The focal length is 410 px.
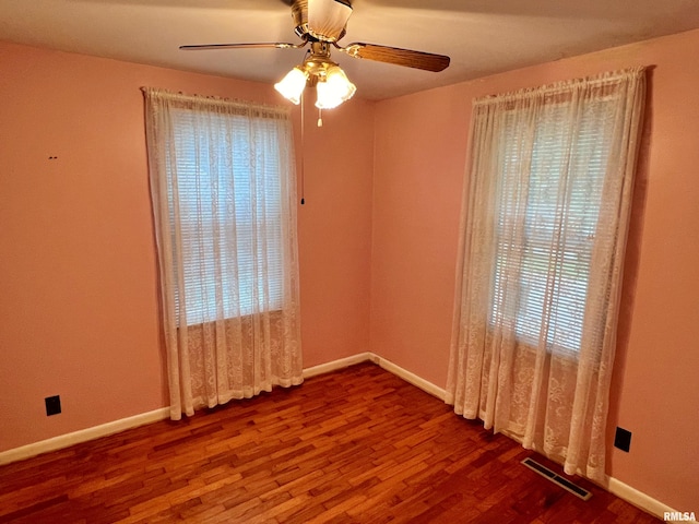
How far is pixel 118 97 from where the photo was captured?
8.24ft

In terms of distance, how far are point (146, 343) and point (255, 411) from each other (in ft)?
3.00

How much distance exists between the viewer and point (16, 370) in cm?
243

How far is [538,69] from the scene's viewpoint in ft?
7.95

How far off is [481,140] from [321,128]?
1267 mm

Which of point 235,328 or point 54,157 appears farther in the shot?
point 235,328

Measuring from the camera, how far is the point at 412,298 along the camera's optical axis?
347cm

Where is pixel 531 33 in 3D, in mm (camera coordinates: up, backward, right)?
(1059, -1917, 842)

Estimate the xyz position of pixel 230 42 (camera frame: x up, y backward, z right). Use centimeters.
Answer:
(111, -209, -60)

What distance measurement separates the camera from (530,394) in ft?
8.60

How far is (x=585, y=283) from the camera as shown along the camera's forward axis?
7.40 ft

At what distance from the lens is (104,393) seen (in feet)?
8.91

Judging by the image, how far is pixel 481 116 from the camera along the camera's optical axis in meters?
2.70

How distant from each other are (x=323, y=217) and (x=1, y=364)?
2.30m

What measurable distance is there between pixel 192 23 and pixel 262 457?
94.0 inches

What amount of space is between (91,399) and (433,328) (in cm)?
245

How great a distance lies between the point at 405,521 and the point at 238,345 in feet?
5.39

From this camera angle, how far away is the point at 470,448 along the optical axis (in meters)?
2.68

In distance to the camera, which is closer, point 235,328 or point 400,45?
point 400,45

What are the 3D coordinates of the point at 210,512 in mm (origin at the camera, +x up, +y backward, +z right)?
(-1277, -2109, -709)

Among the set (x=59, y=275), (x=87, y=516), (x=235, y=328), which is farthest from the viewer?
(x=235, y=328)

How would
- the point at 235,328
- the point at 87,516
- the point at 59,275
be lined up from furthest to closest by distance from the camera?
the point at 235,328, the point at 59,275, the point at 87,516
